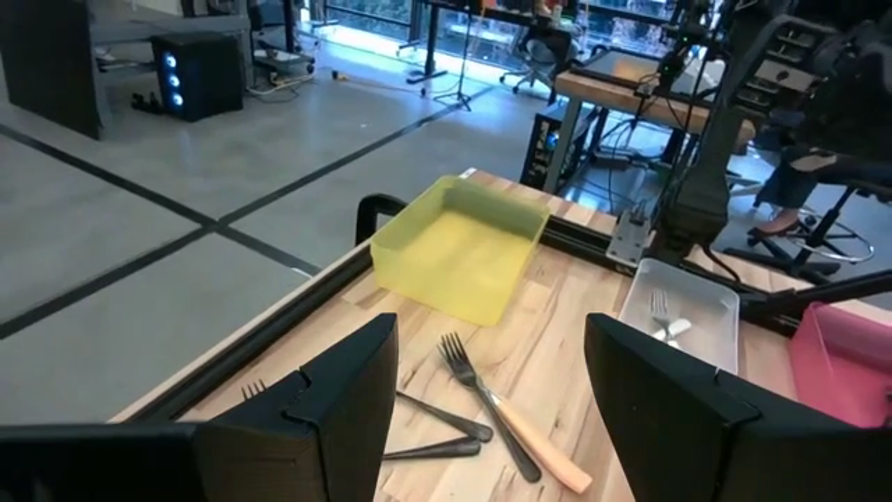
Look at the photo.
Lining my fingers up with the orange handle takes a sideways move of 8.7 cm to the right.
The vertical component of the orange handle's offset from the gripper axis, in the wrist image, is 25.9 cm down.
